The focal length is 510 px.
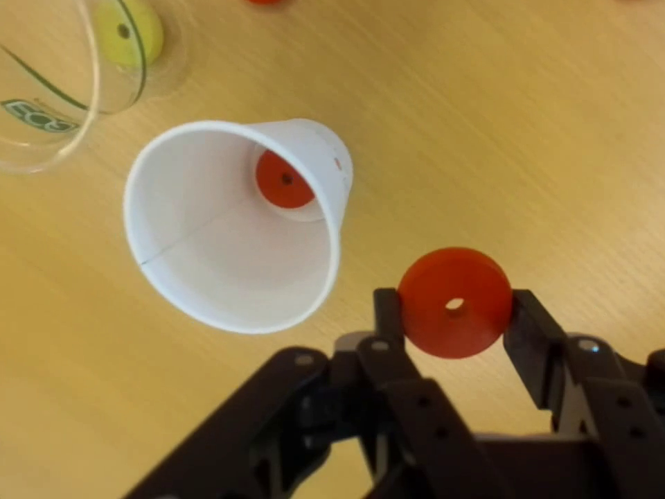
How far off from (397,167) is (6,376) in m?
0.374

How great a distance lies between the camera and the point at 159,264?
0.223m

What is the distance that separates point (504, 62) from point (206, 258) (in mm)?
178

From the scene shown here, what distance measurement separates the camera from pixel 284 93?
11.31 inches

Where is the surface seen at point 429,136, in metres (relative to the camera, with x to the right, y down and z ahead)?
(0.053, -0.063, 0.278)

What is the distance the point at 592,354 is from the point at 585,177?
0.178 meters

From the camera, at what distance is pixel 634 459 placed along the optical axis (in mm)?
77

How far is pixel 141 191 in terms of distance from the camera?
0.209 metres

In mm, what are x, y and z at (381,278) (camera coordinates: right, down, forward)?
(31, 19, 320)

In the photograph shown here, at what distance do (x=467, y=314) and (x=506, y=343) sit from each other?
0.019 m

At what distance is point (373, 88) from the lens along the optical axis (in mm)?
274

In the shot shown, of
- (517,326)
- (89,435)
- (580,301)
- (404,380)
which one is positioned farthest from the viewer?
(89,435)

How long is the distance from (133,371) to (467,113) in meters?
0.312

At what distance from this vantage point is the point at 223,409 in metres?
0.102

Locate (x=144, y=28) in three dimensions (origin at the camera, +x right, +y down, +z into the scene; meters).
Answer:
(-0.100, -0.118, 0.278)

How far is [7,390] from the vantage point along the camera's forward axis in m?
0.446

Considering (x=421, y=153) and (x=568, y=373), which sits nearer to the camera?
(x=568, y=373)

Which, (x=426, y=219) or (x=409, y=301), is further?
(x=426, y=219)

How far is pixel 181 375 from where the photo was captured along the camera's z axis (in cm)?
39.3

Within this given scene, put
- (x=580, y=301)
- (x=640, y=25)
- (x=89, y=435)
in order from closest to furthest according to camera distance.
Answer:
(x=640, y=25) → (x=580, y=301) → (x=89, y=435)

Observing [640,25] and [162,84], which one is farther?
[162,84]

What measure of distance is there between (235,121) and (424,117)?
0.110 m

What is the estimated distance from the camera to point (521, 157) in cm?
27.1
